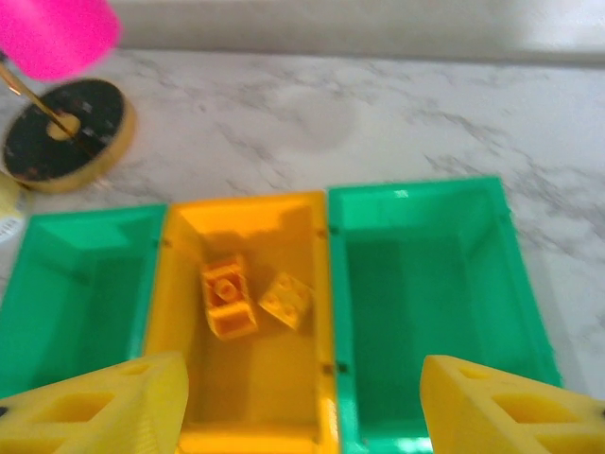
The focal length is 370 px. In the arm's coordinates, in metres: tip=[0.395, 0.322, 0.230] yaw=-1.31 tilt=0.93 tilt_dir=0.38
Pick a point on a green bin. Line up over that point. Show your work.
Green bin: at (429, 276)
Spot straight below the gripper: (341, 404)
Gap right in the picture ≈ 0.071 m
Gap up in the picture ≈ 0.101 m
Picture right, in the arm's axes = (cos(yaw), sin(yaw)) = (cos(-1.31), sin(-1.31)) = (0.258, -0.966)
Picture up, in the arm's axes = (-sin(yaw), cos(yaw)) = (0.966, 0.258)
Move = gap right · picture right + gap up · picture up = 0.071 · (0.258, -0.966) + 0.101 · (0.966, 0.258) = (0.116, -0.043) m
Goal = tip + move = (0.395, 0.322) + (0.116, -0.043) = (0.511, 0.279) m
Length of the move = √(0.116² + (-0.043)²) = 0.124 m
Lined up before the move (within 0.02 m)? 0.124 ≥ 0.02, so no
